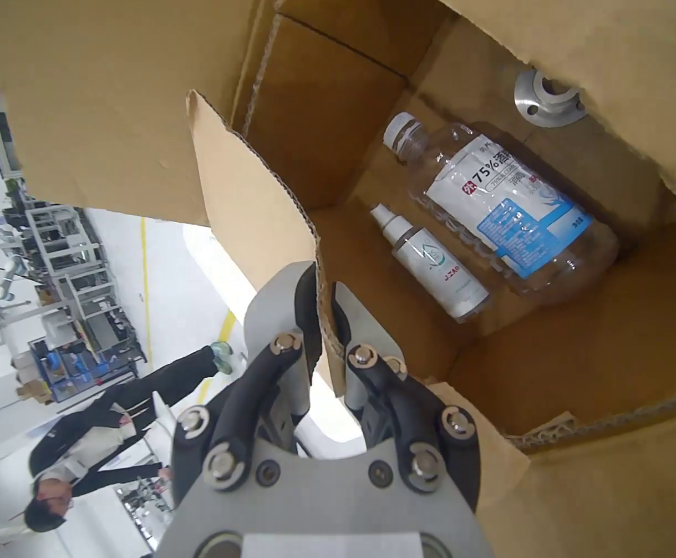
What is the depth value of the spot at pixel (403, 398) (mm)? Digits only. 76
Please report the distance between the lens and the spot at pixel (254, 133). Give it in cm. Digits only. 17.7
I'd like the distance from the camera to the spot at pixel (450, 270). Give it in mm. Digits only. 239
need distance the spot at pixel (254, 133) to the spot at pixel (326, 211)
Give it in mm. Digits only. 134
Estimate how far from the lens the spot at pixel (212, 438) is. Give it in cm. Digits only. 6.5
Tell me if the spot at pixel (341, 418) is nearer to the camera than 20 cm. No.
